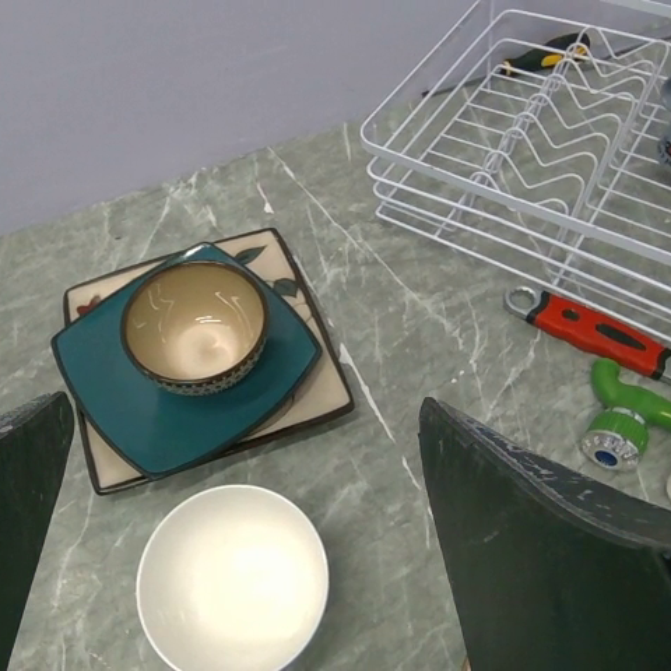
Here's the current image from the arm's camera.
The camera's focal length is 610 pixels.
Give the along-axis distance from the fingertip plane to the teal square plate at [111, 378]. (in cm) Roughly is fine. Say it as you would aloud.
twenty centimetres

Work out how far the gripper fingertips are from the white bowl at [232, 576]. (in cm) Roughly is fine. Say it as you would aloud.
twenty-nine centimetres

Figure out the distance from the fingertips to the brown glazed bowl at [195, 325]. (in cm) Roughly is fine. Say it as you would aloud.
thirty-five centimetres

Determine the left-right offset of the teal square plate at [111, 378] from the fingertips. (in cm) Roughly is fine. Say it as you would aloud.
twelve centimetres to the left

